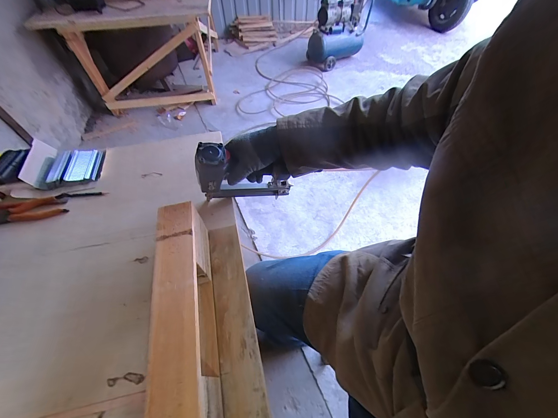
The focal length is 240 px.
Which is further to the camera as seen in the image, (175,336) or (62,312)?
(62,312)

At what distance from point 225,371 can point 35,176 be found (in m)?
0.653

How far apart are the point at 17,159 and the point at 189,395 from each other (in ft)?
2.338

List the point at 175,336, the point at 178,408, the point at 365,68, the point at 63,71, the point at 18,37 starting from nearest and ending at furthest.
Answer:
the point at 178,408 < the point at 175,336 < the point at 18,37 < the point at 63,71 < the point at 365,68

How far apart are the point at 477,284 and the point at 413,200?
1213 mm

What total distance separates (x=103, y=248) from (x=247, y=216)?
78.4 centimetres

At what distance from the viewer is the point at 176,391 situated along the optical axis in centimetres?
27.1

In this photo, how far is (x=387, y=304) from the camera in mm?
355

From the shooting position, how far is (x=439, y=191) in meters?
0.221

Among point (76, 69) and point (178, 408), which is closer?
point (178, 408)

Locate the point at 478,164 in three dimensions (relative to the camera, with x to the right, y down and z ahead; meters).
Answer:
(0.170, -0.038, 0.205)

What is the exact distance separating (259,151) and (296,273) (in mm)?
274

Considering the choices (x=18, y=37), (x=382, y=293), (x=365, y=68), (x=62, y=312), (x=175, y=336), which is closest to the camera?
(x=175, y=336)

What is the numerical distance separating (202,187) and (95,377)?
0.356m

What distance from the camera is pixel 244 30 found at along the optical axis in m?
1.717

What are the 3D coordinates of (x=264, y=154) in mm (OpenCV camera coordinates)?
(-26, -102, 454)

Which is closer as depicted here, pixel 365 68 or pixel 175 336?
pixel 175 336

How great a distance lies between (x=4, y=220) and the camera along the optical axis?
1.765ft

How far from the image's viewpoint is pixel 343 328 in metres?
0.409

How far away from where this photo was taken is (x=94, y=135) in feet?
4.909

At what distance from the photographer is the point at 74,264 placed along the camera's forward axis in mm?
491

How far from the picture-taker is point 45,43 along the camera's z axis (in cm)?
124.9

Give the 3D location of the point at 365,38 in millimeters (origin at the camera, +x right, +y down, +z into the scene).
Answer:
(772, -1531, 2150)
